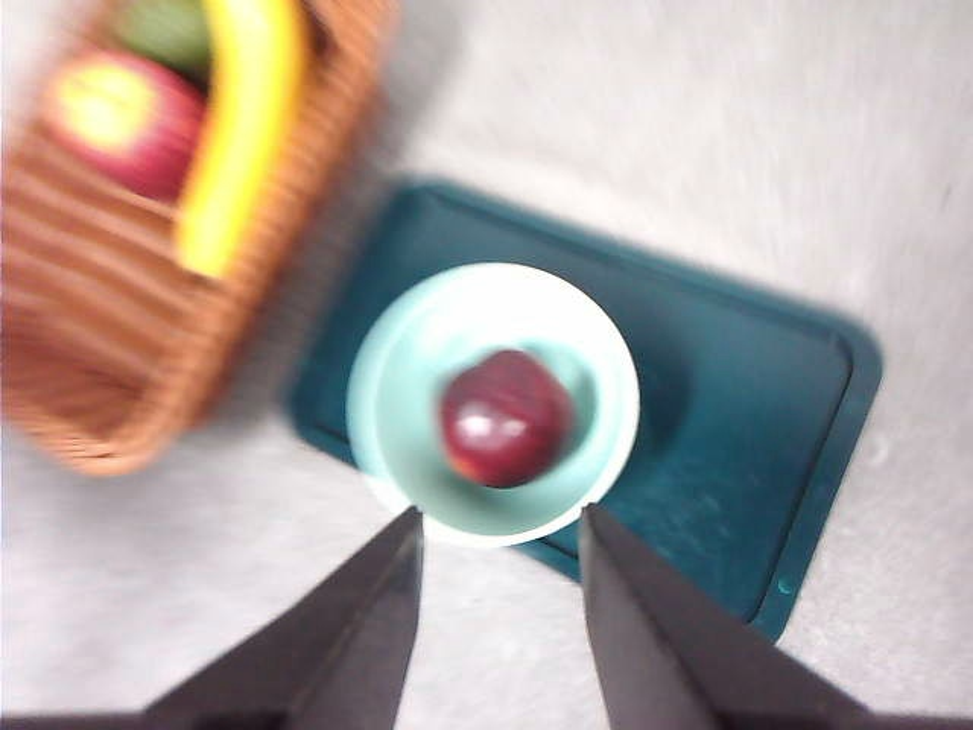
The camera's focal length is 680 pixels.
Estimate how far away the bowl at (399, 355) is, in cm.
29.3
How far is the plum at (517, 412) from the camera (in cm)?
29.7
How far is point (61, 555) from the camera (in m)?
0.384
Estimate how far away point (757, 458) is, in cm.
31.5
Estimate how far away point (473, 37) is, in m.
0.418
